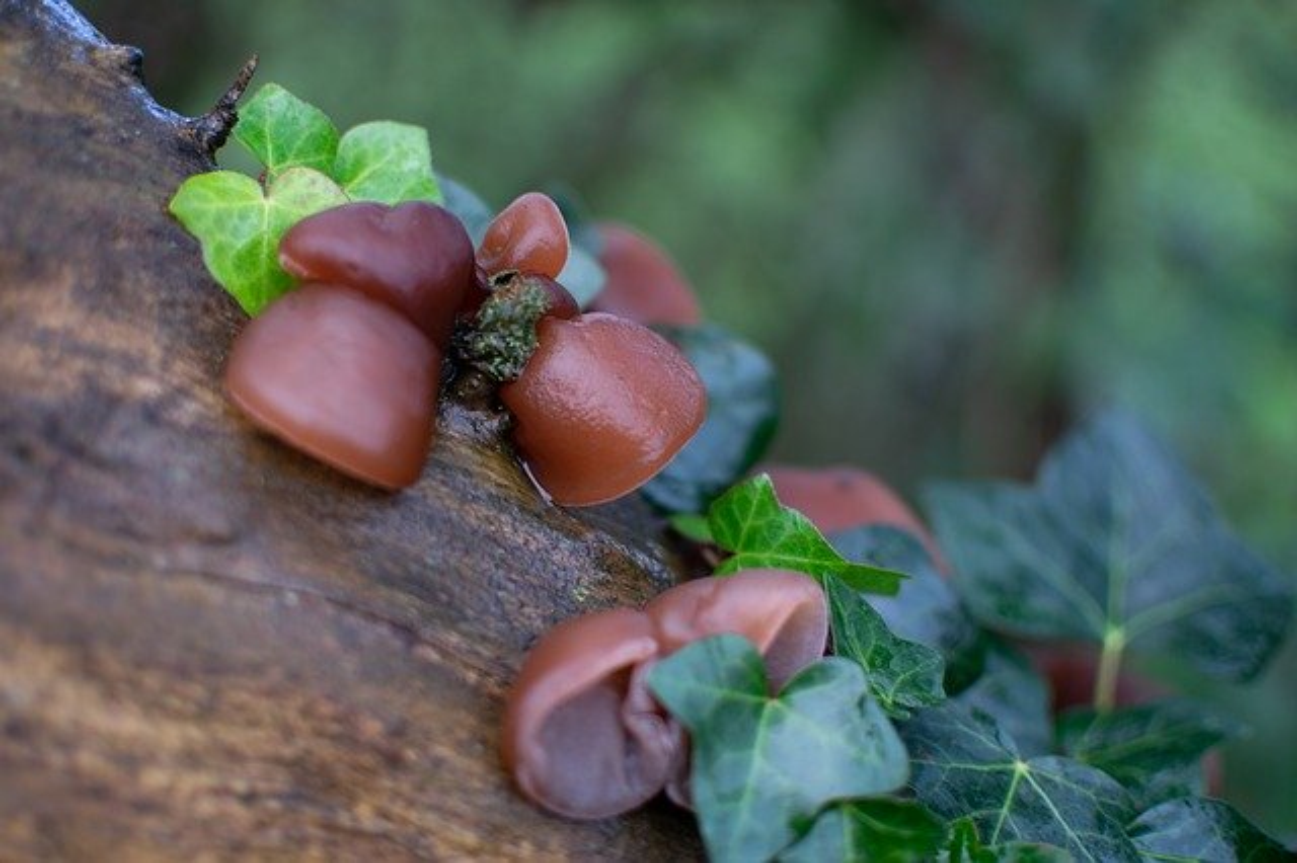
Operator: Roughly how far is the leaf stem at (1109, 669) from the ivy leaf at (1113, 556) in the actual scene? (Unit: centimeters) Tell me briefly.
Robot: Roughly 2.0 cm.
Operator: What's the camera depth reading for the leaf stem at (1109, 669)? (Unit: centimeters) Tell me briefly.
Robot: 36.0 cm from the camera.
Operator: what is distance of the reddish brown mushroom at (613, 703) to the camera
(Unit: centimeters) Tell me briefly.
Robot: I'd say 25.8 cm.
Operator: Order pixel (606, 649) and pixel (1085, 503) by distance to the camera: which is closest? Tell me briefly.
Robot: Looks like pixel (606, 649).
